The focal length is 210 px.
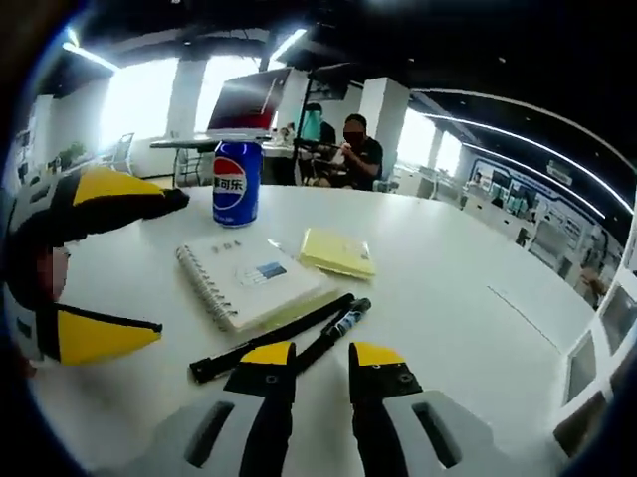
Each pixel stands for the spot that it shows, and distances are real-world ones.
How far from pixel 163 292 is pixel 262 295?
9.6 cm

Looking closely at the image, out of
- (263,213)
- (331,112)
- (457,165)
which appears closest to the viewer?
(263,213)

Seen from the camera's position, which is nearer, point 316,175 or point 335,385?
point 335,385

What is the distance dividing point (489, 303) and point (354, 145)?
1.904m

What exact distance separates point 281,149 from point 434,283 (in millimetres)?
1797

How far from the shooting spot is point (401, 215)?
0.466 m

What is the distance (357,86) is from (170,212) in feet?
16.203

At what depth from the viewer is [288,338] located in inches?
5.22

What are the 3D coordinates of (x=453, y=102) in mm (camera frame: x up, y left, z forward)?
(2871, -2624, 2840)

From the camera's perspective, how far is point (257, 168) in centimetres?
24.1

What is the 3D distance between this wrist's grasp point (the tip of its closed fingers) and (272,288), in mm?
56

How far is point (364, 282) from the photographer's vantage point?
0.690 ft

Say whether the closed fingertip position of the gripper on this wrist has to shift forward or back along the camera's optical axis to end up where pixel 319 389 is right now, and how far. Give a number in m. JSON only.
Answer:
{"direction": "back", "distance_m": 0.023}

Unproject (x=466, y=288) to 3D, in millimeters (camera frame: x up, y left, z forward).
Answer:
(-57, -191, 227)

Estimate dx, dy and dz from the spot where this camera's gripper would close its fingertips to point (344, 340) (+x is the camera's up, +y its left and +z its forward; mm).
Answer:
(-14, -5, 15)

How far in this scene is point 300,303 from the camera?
151 millimetres

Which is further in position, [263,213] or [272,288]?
[263,213]

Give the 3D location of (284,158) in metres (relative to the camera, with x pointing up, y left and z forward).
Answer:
(0.839, 0.361, 1.864)

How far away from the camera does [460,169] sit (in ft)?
14.171

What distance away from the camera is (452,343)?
0.145 m

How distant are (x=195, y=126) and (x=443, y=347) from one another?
4.227 meters

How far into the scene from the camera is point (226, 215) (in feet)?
0.801

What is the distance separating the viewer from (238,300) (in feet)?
0.422

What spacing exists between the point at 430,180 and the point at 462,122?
9.229 feet

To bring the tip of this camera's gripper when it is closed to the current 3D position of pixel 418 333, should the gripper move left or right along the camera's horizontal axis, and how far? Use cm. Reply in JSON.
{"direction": "right", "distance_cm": 7.1}

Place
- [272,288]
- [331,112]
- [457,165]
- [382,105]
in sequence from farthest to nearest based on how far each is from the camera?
[457,165] → [331,112] → [382,105] → [272,288]

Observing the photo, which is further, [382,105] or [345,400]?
[382,105]
